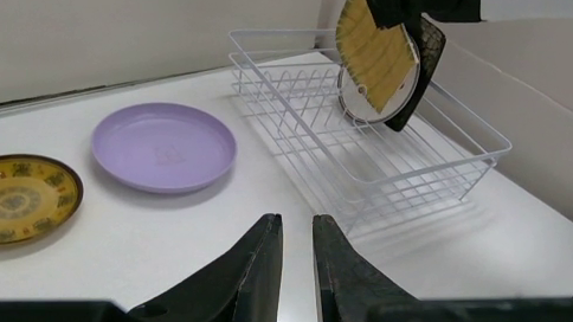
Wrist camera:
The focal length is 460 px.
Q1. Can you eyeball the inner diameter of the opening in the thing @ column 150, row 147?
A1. 0.181 m.

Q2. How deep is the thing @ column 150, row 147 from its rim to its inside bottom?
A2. 0.016 m.

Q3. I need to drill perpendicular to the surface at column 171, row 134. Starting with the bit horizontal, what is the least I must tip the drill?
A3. 89°.

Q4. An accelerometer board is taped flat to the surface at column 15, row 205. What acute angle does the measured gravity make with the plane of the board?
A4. 89°.

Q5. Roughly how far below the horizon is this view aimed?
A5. 37°.

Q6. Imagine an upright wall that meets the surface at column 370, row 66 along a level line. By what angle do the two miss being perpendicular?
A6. 80°.

